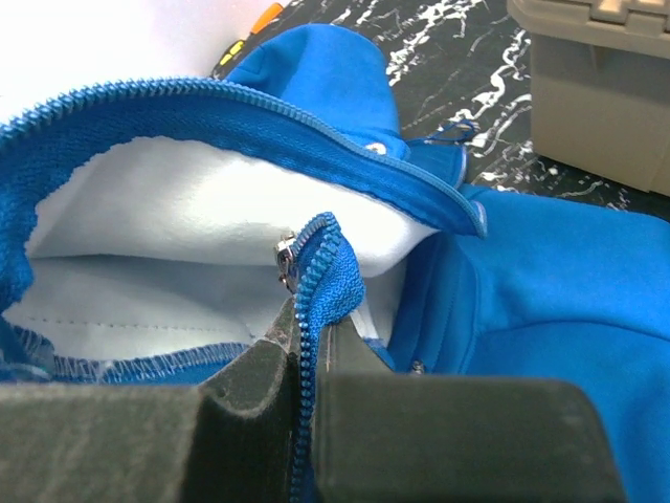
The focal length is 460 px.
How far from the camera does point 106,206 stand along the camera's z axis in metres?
0.129

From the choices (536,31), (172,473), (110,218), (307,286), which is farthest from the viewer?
(536,31)

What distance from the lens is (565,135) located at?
379mm

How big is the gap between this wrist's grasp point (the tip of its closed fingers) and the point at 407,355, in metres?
0.213

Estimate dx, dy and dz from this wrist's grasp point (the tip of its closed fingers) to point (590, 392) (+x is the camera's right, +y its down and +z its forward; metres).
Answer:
(0.149, 0.059, 0.099)

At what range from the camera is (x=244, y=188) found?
14.2 cm

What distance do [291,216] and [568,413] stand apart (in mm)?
121

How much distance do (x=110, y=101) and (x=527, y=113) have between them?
447mm

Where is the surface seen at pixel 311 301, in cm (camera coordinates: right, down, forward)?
(-0.6, 1.2, 11.3)

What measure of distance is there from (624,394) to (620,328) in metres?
0.039

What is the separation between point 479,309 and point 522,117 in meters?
0.228

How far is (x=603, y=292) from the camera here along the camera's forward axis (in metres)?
0.283

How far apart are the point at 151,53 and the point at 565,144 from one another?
1.908ft

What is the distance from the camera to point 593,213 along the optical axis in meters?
0.336

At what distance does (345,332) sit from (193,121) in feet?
0.227

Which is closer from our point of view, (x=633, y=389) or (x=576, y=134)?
(x=633, y=389)

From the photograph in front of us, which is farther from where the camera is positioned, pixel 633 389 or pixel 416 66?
pixel 416 66

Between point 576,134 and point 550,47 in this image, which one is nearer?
point 550,47

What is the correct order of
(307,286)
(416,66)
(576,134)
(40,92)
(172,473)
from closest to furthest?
(172,473)
(307,286)
(576,134)
(416,66)
(40,92)

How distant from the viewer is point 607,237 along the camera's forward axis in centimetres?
31.7

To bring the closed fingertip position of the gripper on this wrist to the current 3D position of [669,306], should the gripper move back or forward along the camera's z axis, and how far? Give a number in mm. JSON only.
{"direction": "forward", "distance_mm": 107}

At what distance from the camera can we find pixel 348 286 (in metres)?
0.115

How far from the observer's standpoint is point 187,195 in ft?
0.451

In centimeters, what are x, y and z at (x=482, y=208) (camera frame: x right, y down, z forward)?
(12.6, -3.7, 38.6)

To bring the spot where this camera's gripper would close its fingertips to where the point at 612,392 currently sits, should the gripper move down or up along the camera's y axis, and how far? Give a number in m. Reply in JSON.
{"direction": "down", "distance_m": 0.057}

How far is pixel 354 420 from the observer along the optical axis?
0.033m

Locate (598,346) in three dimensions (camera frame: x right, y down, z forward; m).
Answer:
(0.152, 0.055, 0.258)
